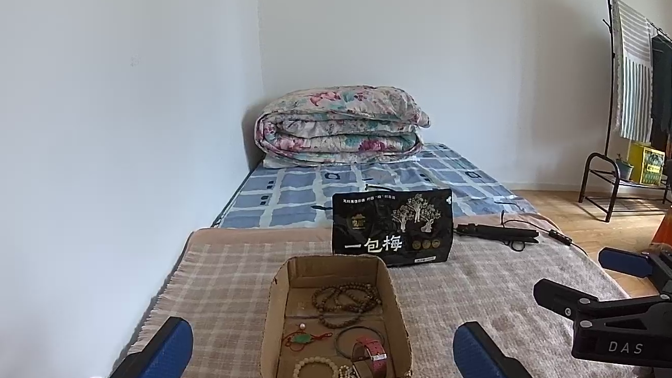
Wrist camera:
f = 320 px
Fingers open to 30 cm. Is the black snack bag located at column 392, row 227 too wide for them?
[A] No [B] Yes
A
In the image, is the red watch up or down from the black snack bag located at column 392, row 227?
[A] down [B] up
A
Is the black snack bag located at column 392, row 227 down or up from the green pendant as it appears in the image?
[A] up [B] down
A
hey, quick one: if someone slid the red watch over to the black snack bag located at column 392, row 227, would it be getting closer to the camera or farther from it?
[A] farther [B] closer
A
